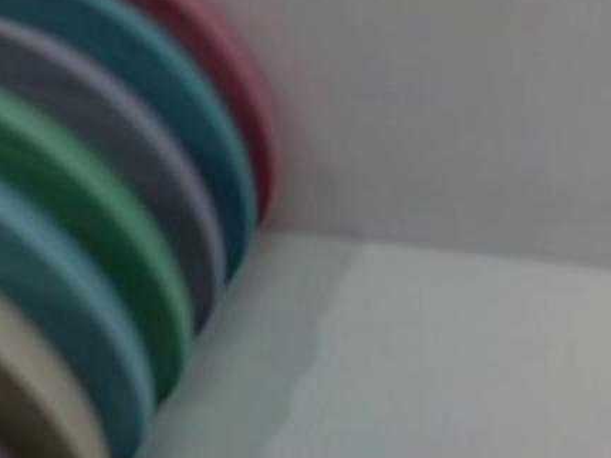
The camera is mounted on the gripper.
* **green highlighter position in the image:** Not visible.
